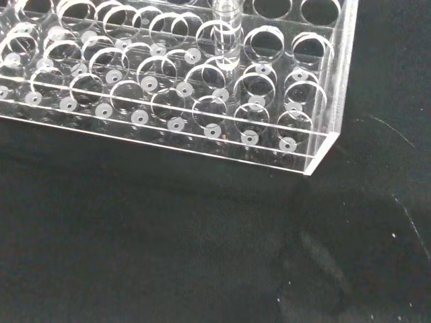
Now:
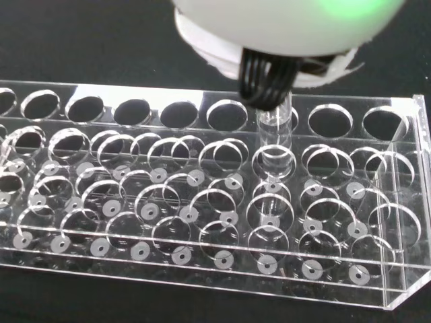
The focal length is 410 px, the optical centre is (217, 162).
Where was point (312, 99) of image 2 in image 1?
out of view
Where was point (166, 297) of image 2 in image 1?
[125, 152]
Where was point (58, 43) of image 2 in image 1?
out of view
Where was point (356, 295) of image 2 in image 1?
[283, 161]
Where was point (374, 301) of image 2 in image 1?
[297, 166]
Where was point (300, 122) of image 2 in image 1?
[245, 1]
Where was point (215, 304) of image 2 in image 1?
[165, 160]
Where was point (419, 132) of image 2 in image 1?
[346, 19]
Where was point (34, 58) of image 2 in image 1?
out of view
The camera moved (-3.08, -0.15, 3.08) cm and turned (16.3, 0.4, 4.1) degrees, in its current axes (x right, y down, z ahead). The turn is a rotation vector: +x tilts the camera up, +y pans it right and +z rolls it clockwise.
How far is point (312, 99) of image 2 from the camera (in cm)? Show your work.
In image 1: out of view, so can't triangulate
Depth by eye: about 20.1 cm
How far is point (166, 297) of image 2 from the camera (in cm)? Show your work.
In image 1: (125, 152)
Lens distortion: small
With the camera's turn undone = (125, 152) rotated by (-16.3, -0.4, -4.1) degrees = (122, 278)
Parallax in x = 122 - 166 = -44 px
Pixels from centre = 122 - 217 = -95 px
Depth = (focal length * move right - pixels from centre * move ahead) / parallax = (410 * (-3.08) - (-95) * 3.08) / (-44) = (-1262.8 - (-292.6)) / (-44) = -970.2 / (-44) = 22.1 cm
